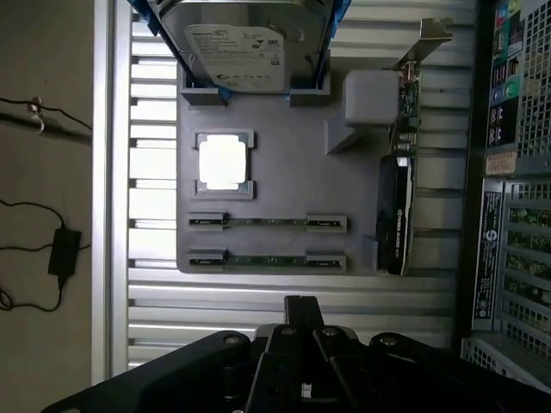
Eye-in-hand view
which one closer to camera, the square processor at (224, 163) or the metal bracket at (428, 38)?
Answer:
the metal bracket
distance camera the grey holder at (284, 181)
Answer:
32.1 centimetres
Compute the norm of the vector from the silver hard drive at (244, 47) to the metal bracket at (428, 38).
Answer:
11.3 centimetres
Estimate the distance between the camera and pixel (74, 138).
Answer:
60.0 centimetres
How far is pixel (396, 80) from the grey holder at (284, 181)?
Answer:
15.7 centimetres
How far back from the lens is the silver hard drive at (244, 47)?
Answer:
22.2 centimetres
